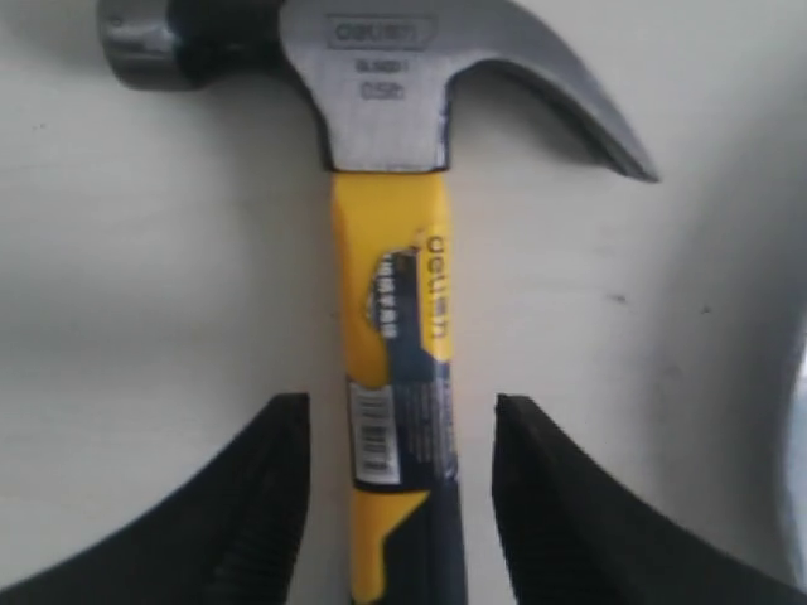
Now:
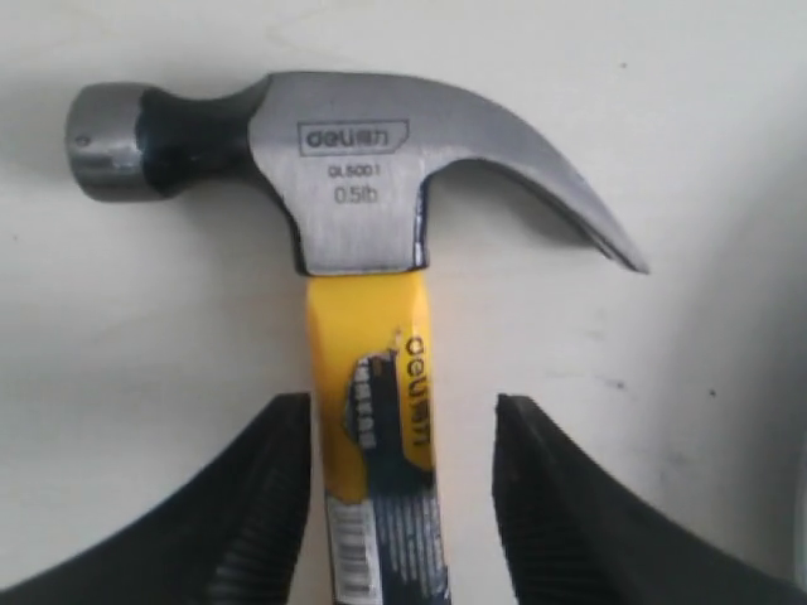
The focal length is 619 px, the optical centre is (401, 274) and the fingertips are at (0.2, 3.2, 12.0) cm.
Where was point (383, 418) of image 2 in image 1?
[404, 311]
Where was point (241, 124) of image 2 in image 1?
[272, 11]
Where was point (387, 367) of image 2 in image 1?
[409, 263]
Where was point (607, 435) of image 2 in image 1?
[606, 346]
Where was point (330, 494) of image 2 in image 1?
[353, 381]
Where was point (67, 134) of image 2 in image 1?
[101, 14]
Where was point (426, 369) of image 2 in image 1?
[445, 268]
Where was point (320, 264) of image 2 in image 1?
[346, 160]
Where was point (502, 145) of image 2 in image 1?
[525, 48]
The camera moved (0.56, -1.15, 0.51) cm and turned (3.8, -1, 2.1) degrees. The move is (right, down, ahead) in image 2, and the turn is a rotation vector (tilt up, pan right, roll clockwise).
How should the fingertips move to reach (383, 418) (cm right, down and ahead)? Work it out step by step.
In image 1: (404, 311)
Lens distortion: small
Corrected for the turn = (404, 311) rotated by (-3.8, 1, -2.1) degrees = (417, 352)
Shift in y = 352 - 418 = -66 px
Pixels from centre = 352 - 274 = 78 px
Depth = (focal length * move down - pixels from centre * move ahead) / shift = (619 * (-1.15) - 78 * 0.51) / (-66) = (-711.85 - 39.78) / (-66) = -751.63 / (-66) = 11.4 cm
Right of the camera = (x - centre x) * depth / focal length = (383 - 401) * 11.4 / 619 = -0.3 cm
Down from the camera = (y - centre y) * depth / focal length = (418 - 274) * 11.4 / 619 = 2.7 cm
Offset = (right, down, depth) - fingertips = (-0.3, 2.7, 11.4) - (0.2, 3.2, 12.0) = (-0.5, -0.5, -0.6) cm
If I closed now, would that point be between the fingertips? yes
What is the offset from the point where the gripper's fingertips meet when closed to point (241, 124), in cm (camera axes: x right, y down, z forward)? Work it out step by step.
In image 1: (272, 11)
Lens distortion: small
Corrected for the turn = (272, 11) rotated by (-3.8, 1, -2.1) degrees = (278, 64)
Shift in y = 64 - 124 = -60 px
Pixels from centre = 64 - 274 = -210 px
Depth = (focal length * move down - pixels from centre * move ahead) / shift = (619 * (-1.15) - (-210) * 0.51) / (-60) = (-711.85 - (-107.1)) / (-60) = -604.75 / (-60) = 10.1 cm
Right of the camera = (x - centre x) * depth / focal length = (241 - 401) * 10.1 / 619 = -2.6 cm
Down from the camera = (y - centre y) * depth / focal length = (124 - 274) * 10.1 / 619 = -2.4 cm
Offset = (right, down, depth) - fingertips = (-2.6, -2.4, 10.1) - (0.2, 3.2, 12.0) = (-2.8, -5.6, -1.9) cm
If I closed now, would that point be between the fingertips? no
